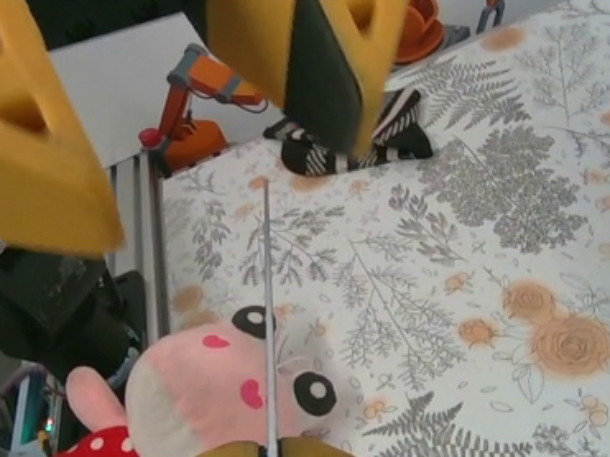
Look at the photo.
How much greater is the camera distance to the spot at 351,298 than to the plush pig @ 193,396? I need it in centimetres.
I'd say 12.7 centimetres.
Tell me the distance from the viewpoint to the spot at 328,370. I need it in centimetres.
43.4 centimetres, roughly.
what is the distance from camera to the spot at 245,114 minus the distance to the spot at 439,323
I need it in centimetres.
The spot at 245,114 is farther by 31.6 centimetres.
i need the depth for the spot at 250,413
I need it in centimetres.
It's 34.7 centimetres away.
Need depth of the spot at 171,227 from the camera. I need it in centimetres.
The camera is 61.8 centimetres from the spot at 171,227.
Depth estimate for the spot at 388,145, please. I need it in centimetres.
That's 56.8 centimetres.
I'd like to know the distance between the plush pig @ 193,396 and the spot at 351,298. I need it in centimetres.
It comes to 16.3 centimetres.
